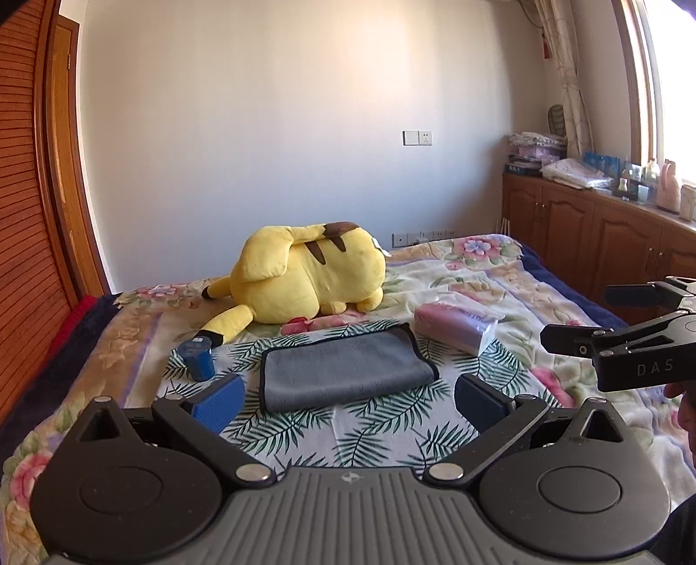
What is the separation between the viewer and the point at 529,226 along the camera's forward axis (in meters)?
1.659

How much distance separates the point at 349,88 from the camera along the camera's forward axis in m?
1.510

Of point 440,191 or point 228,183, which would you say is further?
point 440,191

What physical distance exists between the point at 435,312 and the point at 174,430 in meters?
0.596

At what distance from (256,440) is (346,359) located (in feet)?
0.749

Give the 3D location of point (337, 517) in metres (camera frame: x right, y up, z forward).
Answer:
(-0.002, -0.041, 0.046)

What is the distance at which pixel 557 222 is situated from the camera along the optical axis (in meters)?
1.419

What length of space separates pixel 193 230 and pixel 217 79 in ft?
2.766

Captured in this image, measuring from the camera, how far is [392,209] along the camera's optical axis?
5.962 feet

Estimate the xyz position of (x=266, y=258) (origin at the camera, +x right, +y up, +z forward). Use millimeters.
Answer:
(-180, 53, 710)

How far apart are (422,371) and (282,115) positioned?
1494 mm

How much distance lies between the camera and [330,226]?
788 mm

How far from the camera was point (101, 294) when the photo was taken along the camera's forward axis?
1.507 metres

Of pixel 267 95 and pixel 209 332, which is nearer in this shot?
pixel 209 332

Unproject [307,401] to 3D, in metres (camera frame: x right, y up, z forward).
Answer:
(-0.063, -0.183, 0.479)

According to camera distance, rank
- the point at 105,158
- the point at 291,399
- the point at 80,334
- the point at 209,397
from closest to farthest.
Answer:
1. the point at 209,397
2. the point at 291,399
3. the point at 80,334
4. the point at 105,158

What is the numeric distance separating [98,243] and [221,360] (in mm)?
1558

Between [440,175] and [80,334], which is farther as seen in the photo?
[440,175]

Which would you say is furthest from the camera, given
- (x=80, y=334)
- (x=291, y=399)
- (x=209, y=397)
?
(x=80, y=334)

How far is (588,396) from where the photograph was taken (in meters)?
0.440

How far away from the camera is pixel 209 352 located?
54.5 centimetres

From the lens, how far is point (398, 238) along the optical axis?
6.191ft

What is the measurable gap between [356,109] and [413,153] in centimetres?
40.2
